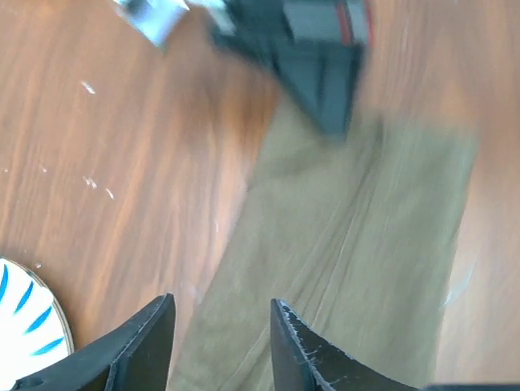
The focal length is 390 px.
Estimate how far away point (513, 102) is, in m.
0.292
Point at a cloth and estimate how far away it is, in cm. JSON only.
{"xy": [346, 230], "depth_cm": 29.3}
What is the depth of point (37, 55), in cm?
37.6
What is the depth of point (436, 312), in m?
0.271
